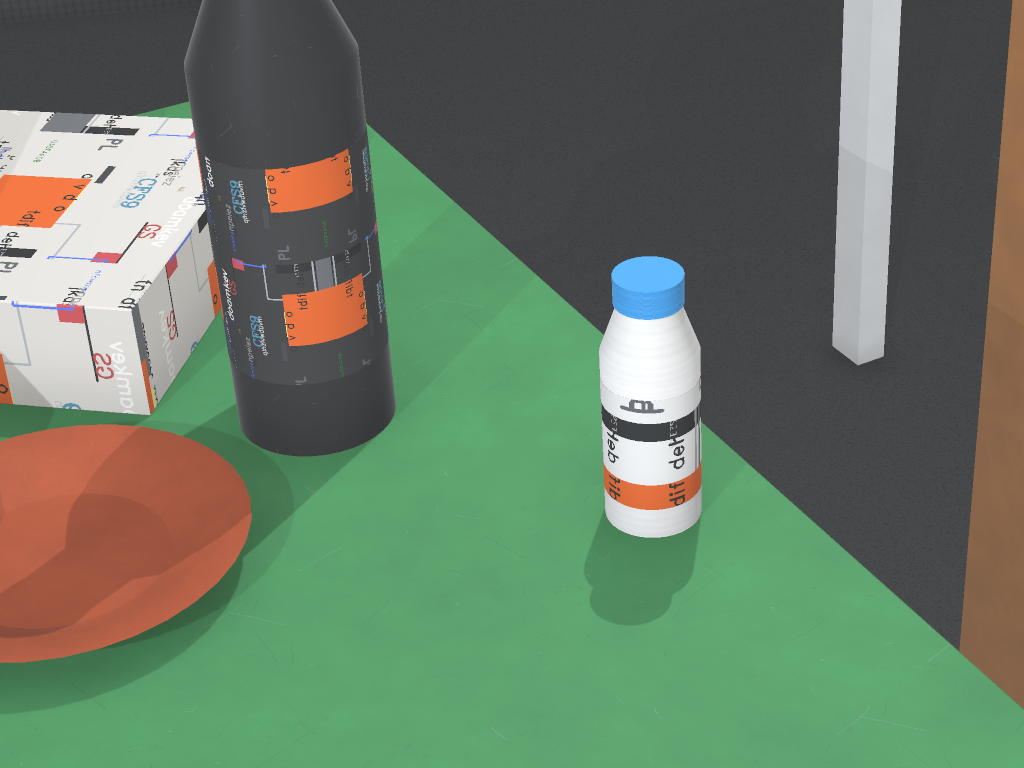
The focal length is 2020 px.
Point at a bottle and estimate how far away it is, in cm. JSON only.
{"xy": [650, 402], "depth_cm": 84.2}
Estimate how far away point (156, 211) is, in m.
1.036
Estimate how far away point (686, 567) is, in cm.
86.2
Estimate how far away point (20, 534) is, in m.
0.901
